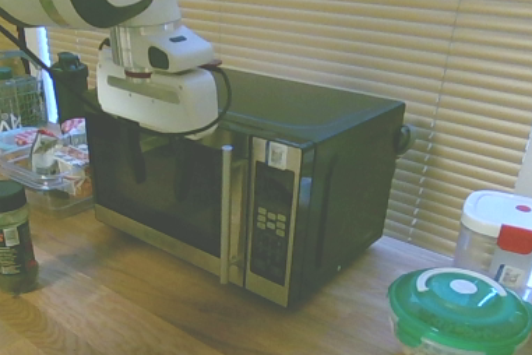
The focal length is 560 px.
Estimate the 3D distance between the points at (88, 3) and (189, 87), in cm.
13.7
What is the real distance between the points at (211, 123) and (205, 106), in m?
0.02
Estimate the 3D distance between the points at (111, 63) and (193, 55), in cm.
14.5
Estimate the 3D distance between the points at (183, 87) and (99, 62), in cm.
16.9
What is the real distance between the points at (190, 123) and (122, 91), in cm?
12.9
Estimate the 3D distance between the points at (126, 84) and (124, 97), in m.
0.02
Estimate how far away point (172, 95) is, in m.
0.65
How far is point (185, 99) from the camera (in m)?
0.63
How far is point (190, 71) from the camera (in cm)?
62.6
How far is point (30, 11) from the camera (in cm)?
58.1
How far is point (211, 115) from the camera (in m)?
0.65
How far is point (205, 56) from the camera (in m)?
0.62
